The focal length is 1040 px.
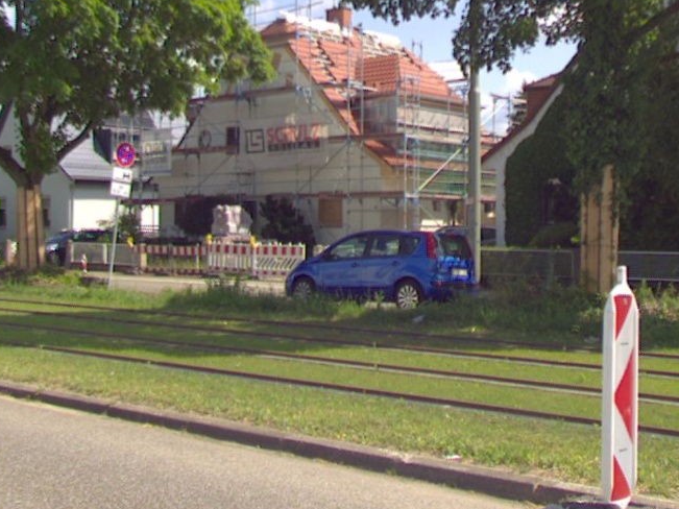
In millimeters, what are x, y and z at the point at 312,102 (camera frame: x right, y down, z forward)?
(-1040, -5601, 39314)

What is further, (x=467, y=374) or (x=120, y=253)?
(x=120, y=253)

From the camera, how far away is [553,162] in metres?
32.2

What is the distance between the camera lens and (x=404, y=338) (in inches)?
595

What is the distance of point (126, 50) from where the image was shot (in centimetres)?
2843

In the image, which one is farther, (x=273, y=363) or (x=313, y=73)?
(x=313, y=73)

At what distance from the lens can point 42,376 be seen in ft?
33.4

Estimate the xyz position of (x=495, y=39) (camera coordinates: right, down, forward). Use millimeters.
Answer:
(2805, -3764, 18436)

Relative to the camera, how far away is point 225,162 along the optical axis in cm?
4267

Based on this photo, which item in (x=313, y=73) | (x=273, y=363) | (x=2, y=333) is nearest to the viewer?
(x=273, y=363)

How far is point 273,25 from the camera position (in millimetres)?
39103

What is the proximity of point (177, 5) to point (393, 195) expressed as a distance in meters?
11.1

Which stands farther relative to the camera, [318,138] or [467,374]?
[318,138]

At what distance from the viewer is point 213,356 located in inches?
508

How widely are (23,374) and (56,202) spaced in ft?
137

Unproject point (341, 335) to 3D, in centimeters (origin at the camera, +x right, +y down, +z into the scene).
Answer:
(4, 116, 1563)

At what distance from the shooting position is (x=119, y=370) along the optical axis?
11.5 meters

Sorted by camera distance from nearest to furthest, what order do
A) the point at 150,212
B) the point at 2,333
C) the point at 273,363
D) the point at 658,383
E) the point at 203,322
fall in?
the point at 658,383 < the point at 273,363 < the point at 2,333 < the point at 203,322 < the point at 150,212

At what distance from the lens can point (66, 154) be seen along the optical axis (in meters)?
28.3

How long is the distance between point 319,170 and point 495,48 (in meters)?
21.0

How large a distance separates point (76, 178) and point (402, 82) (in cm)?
1826

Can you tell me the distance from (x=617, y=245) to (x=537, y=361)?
525cm

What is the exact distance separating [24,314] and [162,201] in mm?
25881
